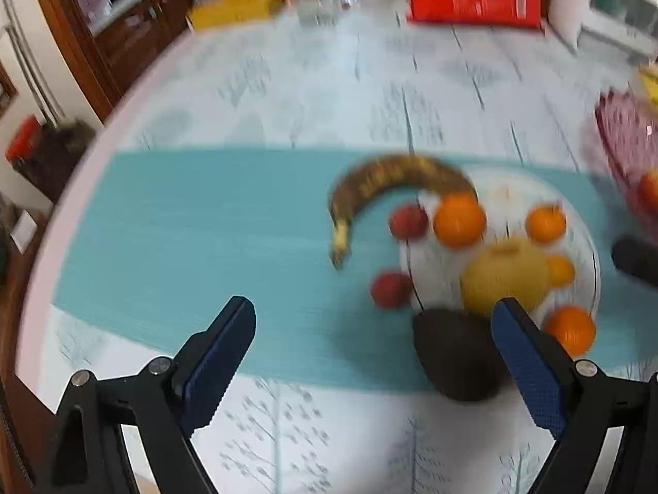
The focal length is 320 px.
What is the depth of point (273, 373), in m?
0.212
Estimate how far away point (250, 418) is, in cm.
19.2
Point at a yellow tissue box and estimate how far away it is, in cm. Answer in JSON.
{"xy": [238, 6], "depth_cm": 48.3}
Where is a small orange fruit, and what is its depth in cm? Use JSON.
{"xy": [458, 217], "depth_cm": 24.8}
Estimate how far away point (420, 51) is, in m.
0.442
